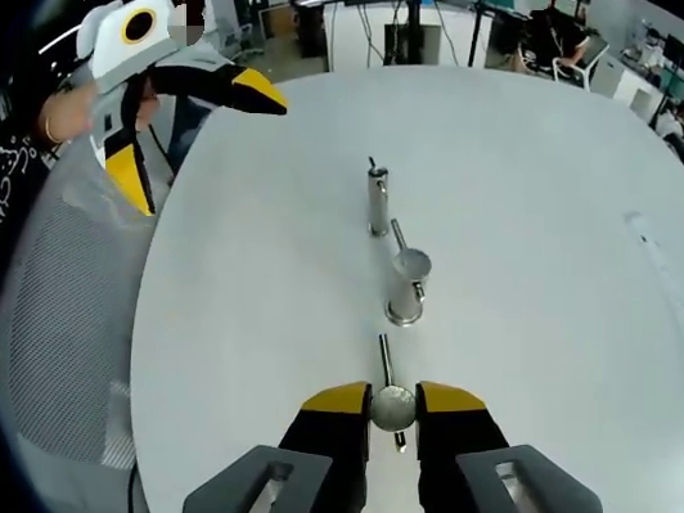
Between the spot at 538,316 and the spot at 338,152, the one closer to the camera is the spot at 538,316.
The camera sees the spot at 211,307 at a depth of 208 mm.
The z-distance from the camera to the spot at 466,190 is 240 mm.
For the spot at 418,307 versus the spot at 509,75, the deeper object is the spot at 509,75.
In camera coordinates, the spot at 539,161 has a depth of 256 mm.
